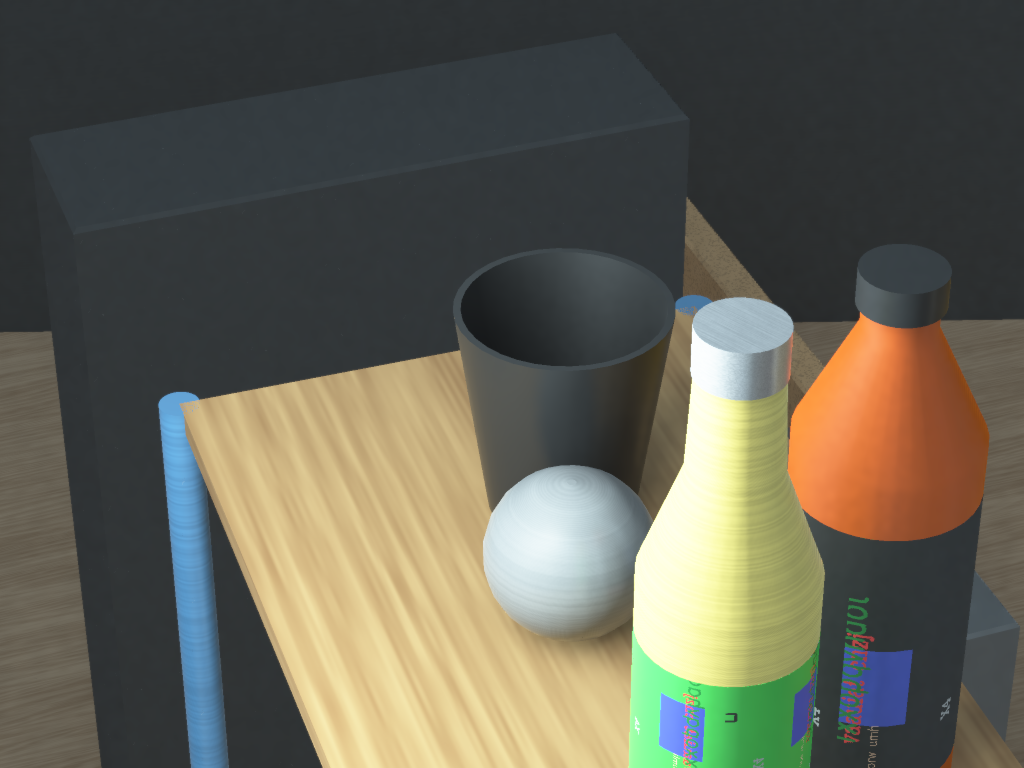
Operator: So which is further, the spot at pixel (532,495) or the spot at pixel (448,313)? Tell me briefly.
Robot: The spot at pixel (448,313) lies farther out.
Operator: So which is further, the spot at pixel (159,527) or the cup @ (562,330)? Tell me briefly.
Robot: The spot at pixel (159,527) lies farther out.
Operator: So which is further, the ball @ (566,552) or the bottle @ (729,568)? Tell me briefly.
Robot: The ball lies farther out.
